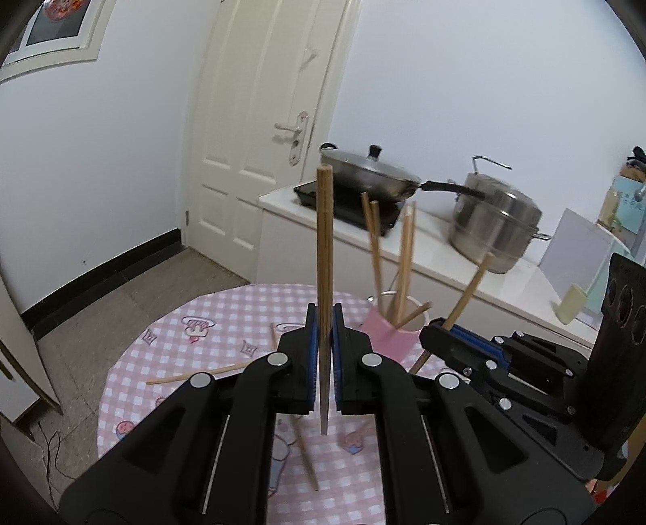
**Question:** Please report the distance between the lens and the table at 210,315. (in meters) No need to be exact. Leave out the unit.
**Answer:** 0.36

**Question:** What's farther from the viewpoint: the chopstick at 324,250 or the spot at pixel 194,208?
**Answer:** spot at pixel 194,208

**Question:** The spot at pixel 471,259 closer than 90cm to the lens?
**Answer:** yes

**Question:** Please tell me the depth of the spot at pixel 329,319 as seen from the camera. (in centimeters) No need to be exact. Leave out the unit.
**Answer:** 10

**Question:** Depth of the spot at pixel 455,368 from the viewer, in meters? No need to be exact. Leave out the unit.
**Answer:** 0.11

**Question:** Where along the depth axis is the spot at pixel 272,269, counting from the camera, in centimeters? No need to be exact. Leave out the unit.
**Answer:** 70

